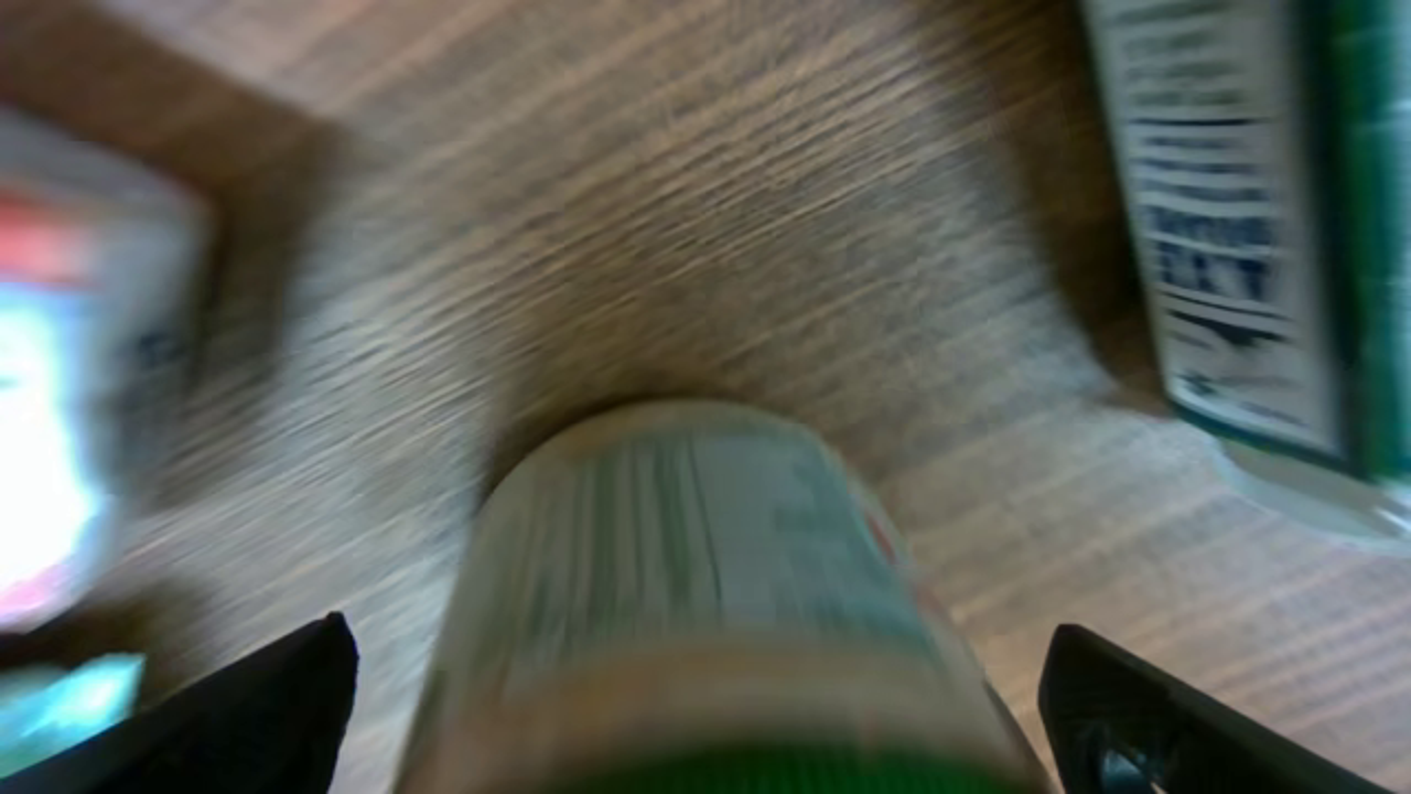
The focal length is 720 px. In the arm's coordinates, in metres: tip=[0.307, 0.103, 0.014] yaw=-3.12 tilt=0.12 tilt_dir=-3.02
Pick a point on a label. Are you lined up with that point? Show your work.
Label: pixel (1198, 58)
Where the gripper would land: (680, 544)
Gap right in the picture: about 0.053 m
Gap up in the picture: about 0.072 m
Picture right, in the arm's axes = (cos(yaw), sin(yaw)) = (cos(-3.12), sin(-3.12)) = (-1.000, -0.022)
Picture up, in the arm's axes = (-sin(yaw), cos(yaw)) = (0.022, -1.000)
Move = gap right * picture right + gap up * picture up = 0.053 * (-1.000, -0.022) + 0.072 * (0.022, -1.000) = (-0.051, -0.073) m
Goal = tip + move = (0.307, 0.103) + (-0.051, -0.073) = (0.256, 0.030) m
Length of the move = sqrt((-0.051)^2 + (-0.073)^2) = 0.089 m
Lined up (within 0.02 m)? 0.089 >= 0.02, so no
